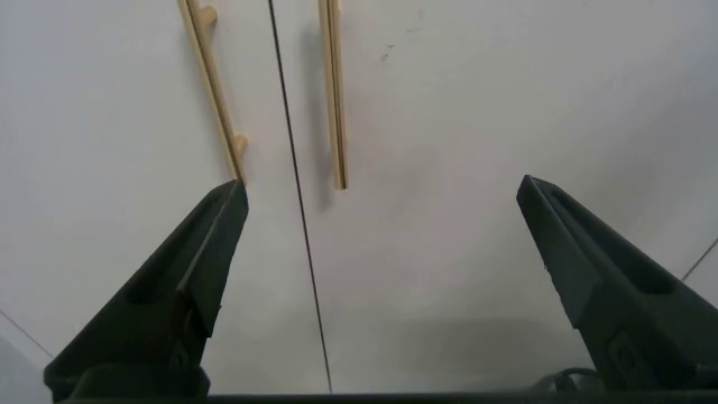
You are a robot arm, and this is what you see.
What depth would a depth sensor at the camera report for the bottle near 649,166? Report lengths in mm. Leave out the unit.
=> not in the image
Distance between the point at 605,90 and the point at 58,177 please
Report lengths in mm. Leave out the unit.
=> 423
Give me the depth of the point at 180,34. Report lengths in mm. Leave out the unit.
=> 223
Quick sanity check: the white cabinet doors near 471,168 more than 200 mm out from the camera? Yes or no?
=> yes
